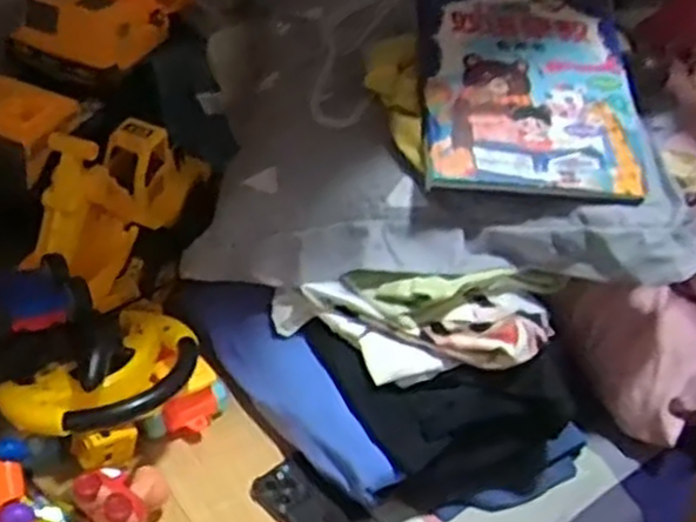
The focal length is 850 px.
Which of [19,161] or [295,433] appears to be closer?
[295,433]

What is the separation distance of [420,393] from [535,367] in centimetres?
10.1

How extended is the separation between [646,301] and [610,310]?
46 millimetres

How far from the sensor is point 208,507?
772 millimetres

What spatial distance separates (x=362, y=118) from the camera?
0.882 meters

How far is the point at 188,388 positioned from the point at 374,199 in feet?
0.834

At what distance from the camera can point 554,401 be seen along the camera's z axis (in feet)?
2.636

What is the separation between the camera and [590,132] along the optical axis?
2.747ft

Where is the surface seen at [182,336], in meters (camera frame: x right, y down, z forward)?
(-0.158, 0.073, 0.797)

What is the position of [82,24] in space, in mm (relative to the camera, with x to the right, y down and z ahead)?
(-353, -316, 1105)

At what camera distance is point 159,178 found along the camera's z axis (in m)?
0.960

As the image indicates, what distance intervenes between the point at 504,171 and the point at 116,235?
15.79 inches

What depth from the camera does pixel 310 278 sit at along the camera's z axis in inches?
33.39

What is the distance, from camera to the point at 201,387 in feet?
2.627

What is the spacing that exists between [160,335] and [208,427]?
4.46 inches

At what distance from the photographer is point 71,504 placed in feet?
2.386

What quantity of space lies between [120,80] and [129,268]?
33.8cm

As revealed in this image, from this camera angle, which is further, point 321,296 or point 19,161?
point 19,161

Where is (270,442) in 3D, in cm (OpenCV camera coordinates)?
(-7.8, 18.4, 84.8)

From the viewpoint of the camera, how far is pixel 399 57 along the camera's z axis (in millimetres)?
901
